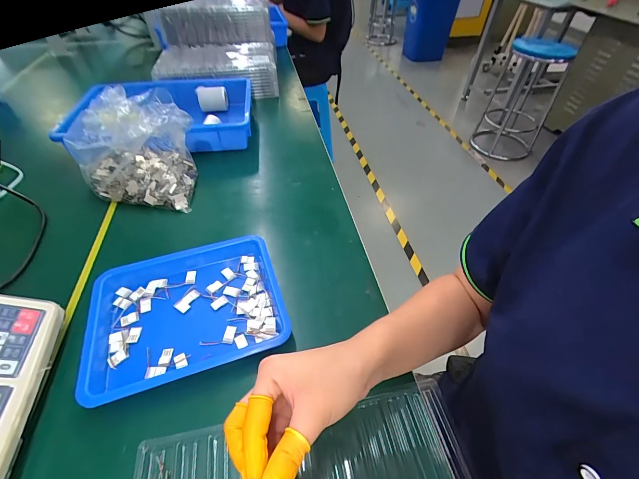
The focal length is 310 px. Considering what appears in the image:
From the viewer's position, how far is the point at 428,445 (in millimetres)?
294

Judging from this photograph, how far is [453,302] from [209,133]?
52.2cm

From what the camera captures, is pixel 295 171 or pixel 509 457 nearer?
pixel 509 457

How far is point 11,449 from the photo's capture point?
26.8 centimetres

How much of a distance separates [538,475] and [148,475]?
1.005 feet

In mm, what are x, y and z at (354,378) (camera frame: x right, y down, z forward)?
(26, 104, 230)

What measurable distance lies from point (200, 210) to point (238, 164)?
15.4 cm

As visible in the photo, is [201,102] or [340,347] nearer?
[340,347]

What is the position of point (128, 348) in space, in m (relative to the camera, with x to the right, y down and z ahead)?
(-0.217, 0.124, 0.350)

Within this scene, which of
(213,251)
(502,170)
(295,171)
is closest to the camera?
(213,251)

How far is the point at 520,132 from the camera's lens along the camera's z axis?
6.379 ft

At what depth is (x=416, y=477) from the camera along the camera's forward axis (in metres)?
0.281

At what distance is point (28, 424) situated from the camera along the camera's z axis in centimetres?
29.1

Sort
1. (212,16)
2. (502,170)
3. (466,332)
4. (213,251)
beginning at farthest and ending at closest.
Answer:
(502,170) > (212,16) > (213,251) > (466,332)

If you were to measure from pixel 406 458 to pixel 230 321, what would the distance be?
9.13 inches

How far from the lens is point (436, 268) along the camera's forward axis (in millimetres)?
2547

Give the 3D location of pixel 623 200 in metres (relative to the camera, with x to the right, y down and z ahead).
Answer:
(0.184, -0.023, 0.187)

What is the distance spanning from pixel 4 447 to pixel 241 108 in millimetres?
716

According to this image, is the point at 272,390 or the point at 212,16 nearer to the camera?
the point at 272,390

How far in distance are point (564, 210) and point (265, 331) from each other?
30.2cm

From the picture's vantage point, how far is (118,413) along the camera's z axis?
31.2cm

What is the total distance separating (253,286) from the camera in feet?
1.327

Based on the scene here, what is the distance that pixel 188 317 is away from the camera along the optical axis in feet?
1.236
